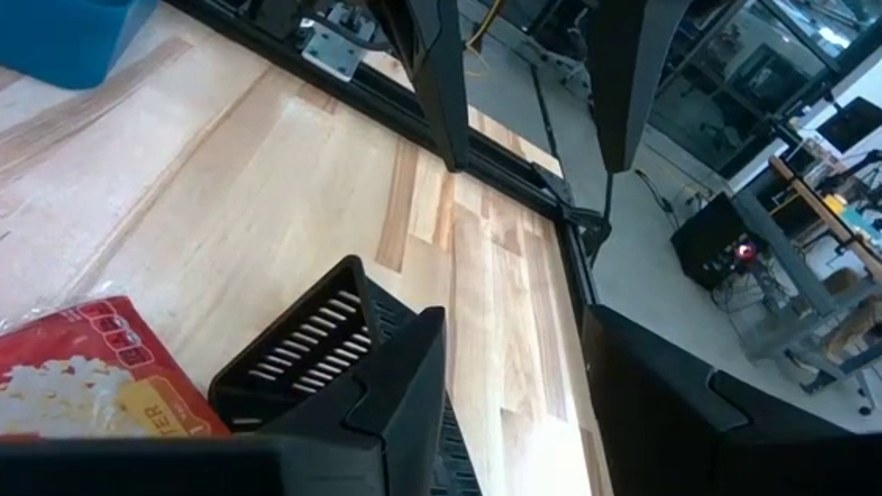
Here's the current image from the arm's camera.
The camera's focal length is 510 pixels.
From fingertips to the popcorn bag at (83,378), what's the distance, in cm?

about 19.6 cm

